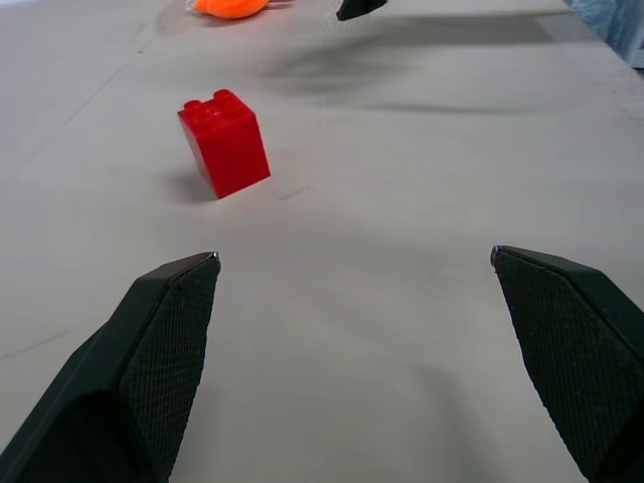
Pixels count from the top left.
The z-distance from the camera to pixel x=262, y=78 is 30.0 centimetres.
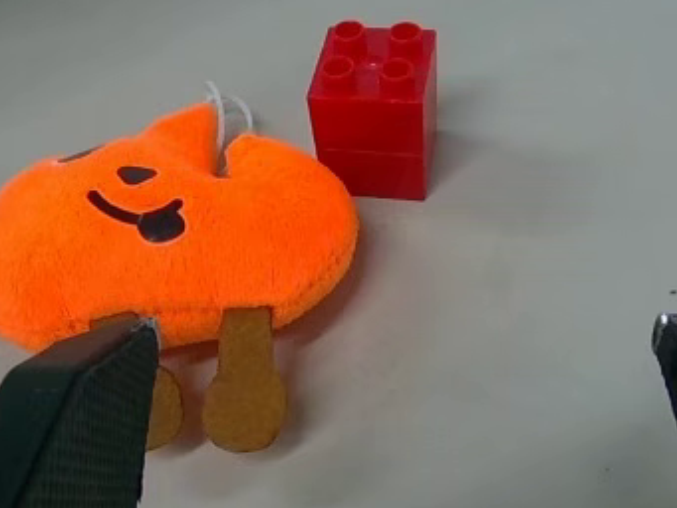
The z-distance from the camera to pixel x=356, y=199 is 22.0 centimetres.
